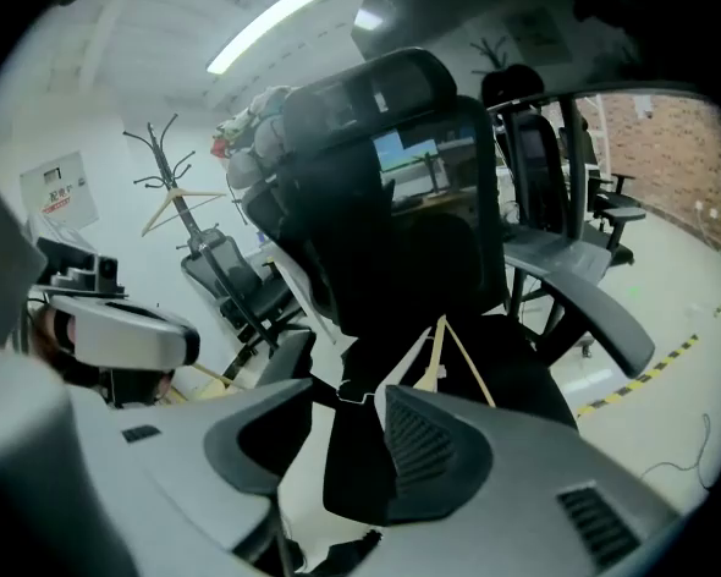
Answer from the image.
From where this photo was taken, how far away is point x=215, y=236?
1.253 m
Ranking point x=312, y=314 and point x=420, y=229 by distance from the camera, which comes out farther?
Point x=312, y=314
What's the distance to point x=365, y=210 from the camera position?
0.385 m
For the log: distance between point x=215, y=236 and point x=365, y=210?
1.513 m
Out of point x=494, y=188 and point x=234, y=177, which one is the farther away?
Point x=234, y=177
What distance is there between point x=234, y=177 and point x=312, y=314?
0.891 m
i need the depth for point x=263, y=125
0.303 m
